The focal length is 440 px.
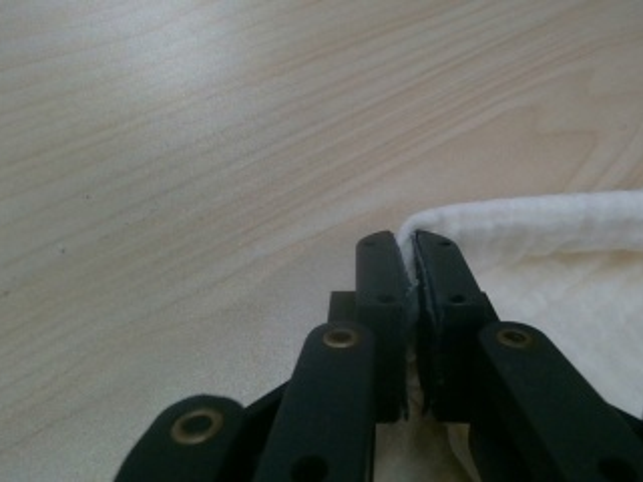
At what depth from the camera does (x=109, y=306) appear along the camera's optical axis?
0.11 meters

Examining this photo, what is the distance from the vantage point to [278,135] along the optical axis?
0.14 metres

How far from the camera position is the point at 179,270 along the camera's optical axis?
113mm

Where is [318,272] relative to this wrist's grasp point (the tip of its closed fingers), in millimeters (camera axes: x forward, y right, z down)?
(4, -21, 2)

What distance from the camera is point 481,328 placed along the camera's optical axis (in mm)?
72

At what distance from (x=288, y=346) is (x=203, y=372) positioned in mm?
20

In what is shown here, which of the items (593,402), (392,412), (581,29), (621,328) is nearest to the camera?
(593,402)

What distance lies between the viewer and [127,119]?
13.6cm

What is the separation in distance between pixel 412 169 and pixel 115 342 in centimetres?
9.4

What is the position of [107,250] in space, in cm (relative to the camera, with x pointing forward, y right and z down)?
(11.5, -5.4, 0.2)

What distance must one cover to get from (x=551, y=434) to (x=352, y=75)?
13.4 cm

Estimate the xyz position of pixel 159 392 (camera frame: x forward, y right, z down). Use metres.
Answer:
(0.099, -0.035, 0.033)

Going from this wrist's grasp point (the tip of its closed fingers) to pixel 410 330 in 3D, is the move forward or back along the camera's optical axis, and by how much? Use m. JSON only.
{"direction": "back", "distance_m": 0.024}

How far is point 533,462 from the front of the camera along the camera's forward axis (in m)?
0.05

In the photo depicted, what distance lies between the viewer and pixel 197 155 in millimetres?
132

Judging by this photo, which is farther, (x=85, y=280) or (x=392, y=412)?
(x=85, y=280)

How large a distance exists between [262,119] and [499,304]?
0.09 m

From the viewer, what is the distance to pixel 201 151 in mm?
132

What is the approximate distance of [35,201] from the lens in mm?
120

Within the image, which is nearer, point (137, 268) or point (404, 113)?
point (137, 268)

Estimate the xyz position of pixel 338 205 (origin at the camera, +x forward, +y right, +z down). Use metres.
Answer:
(0.126, 0.005, -0.010)

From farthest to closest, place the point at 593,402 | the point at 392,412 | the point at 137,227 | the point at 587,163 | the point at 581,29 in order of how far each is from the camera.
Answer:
1. the point at 581,29
2. the point at 587,163
3. the point at 137,227
4. the point at 392,412
5. the point at 593,402

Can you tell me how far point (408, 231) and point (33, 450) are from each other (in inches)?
3.63

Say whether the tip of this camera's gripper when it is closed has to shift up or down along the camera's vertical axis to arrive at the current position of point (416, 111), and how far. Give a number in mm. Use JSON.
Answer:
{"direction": "up", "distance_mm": 51}

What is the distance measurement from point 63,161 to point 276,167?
0.192 feet

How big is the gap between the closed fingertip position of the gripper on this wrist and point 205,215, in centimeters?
5.4
